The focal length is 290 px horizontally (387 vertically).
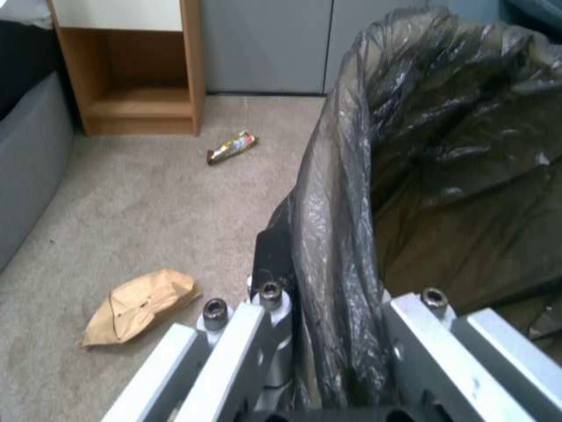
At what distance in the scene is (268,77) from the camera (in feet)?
4.108

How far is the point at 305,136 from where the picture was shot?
1.068m

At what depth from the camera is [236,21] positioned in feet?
3.693

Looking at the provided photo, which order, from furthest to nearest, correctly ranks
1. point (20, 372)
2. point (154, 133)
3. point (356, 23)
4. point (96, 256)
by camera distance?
point (356, 23) > point (154, 133) > point (96, 256) > point (20, 372)

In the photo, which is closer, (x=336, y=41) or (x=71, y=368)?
(x=71, y=368)

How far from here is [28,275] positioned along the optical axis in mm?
592

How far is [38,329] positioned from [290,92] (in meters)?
1.072

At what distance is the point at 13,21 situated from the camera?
679mm

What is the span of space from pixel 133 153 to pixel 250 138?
379mm

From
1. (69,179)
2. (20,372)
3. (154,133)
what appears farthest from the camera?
(154,133)

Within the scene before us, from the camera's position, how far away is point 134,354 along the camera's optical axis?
525 mm

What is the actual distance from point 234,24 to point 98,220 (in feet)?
2.493

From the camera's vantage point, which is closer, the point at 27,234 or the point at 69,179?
the point at 27,234

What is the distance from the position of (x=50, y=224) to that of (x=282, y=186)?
598 millimetres

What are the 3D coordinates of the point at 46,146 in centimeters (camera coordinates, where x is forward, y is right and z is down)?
(73.4, -60.4, -13.7)

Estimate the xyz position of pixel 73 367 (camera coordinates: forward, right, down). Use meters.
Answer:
(0.503, -0.365, 0.198)

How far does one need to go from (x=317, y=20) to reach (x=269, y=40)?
0.662 ft

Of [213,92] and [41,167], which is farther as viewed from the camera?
[213,92]

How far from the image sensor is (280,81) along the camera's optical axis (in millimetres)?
1263

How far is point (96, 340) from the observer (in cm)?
49.8

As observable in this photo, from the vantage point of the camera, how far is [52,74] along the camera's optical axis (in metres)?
0.815

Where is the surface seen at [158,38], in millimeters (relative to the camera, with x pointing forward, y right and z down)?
(1088, -467, -508)

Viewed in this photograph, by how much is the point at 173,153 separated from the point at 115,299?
0.492 meters
